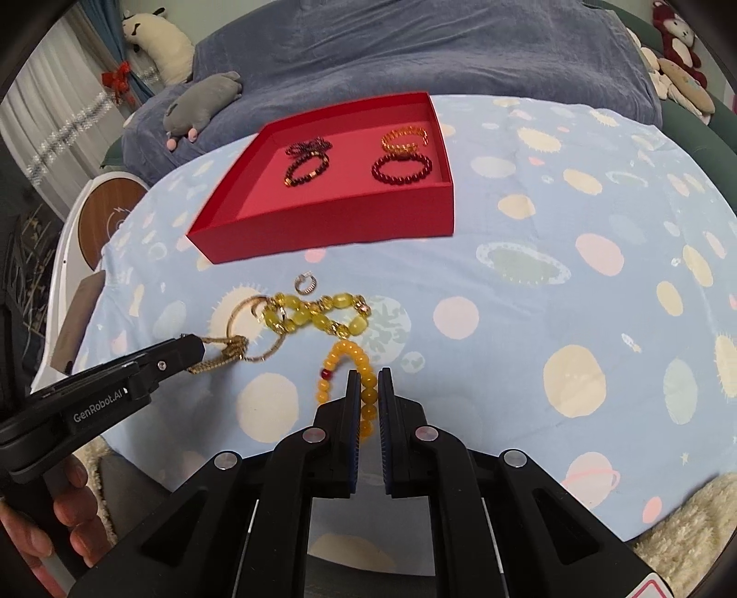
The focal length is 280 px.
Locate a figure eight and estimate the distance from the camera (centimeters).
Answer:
(318,315), 19.7 centimeters

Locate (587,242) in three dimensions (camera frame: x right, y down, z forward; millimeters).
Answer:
(179, -56, 181)

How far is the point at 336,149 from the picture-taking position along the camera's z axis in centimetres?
33.0

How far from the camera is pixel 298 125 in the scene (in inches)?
13.59

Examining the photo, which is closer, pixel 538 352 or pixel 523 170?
pixel 538 352

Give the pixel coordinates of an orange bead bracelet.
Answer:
(361, 366)

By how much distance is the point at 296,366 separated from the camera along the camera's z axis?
0.612 feet

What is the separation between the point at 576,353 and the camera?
0.476ft

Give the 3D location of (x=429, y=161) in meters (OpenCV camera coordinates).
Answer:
(0.061, -0.152, 0.261)

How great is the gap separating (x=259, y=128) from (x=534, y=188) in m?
0.936

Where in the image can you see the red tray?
[332, 221]

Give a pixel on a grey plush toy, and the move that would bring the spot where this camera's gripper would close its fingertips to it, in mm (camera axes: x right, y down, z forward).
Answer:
[202,104], offset (-702, -897, 675)

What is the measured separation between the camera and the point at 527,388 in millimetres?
144

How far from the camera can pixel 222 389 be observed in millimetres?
190

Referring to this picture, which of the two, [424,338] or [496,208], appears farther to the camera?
[496,208]

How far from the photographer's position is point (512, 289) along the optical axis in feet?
0.584

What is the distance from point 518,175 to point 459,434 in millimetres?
246

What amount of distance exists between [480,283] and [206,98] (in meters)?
1.327

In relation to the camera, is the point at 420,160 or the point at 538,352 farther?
the point at 420,160

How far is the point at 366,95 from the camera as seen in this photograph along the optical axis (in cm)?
69.8

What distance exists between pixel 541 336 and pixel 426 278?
3.53 inches
